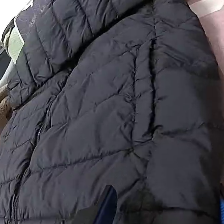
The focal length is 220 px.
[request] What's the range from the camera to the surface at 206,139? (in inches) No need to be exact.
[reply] about 4 inches
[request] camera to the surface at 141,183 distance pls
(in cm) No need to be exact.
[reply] about 12 centimeters
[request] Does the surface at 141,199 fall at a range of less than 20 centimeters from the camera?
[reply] yes
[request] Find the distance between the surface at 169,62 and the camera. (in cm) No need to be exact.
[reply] about 17 centimeters
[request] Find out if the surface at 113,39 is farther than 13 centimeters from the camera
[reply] yes
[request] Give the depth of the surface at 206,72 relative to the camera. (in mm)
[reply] about 148 millimeters
